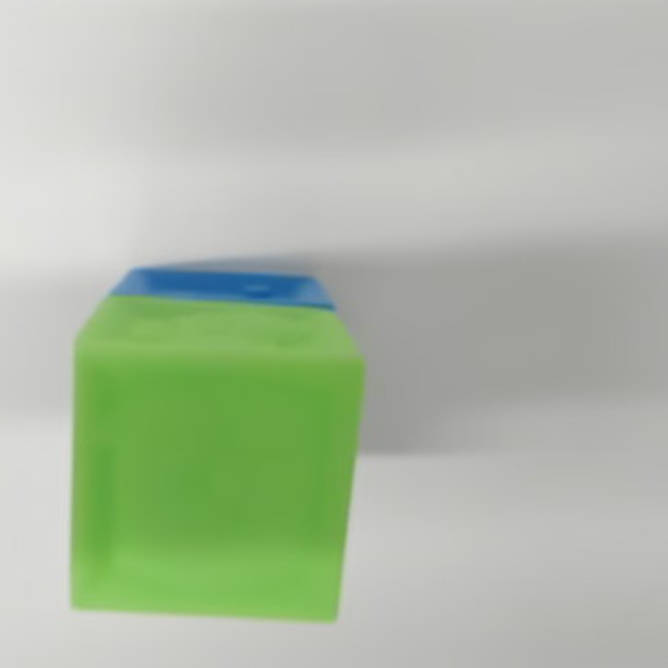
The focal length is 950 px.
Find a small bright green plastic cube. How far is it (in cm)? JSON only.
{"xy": [215, 397], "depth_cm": 17.5}
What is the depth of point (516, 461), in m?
0.289
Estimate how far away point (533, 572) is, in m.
0.300
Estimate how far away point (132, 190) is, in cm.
26.6
